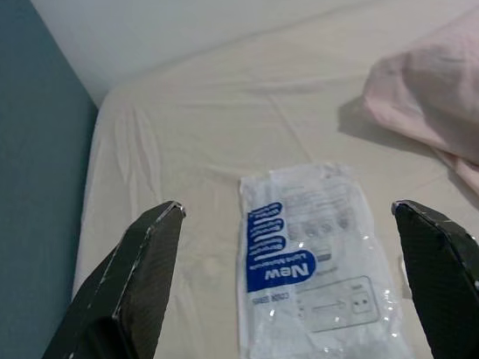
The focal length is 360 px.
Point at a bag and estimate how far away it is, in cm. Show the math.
Pixel: (314, 273)
Opposite edges: (238, 275), (392, 275)
Size in the image = 392 - 238 = 154 px
Actual size ~ 18.4 cm
Depth = focal length * actual size / size in the image = 360 * 18.4 / 154 = 43.0 cm
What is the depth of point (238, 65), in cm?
79.3
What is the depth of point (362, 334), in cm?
36.9
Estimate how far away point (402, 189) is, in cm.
47.1
